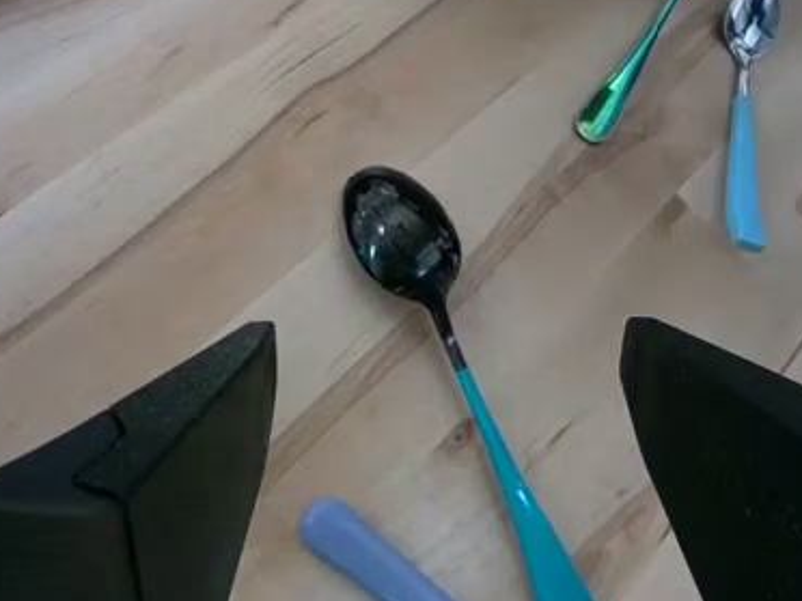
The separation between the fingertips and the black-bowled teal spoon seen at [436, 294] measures 16.3 centimeters.
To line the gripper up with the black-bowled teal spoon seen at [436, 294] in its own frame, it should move 0.8 centimeters to the right and 6.2 centimeters down.
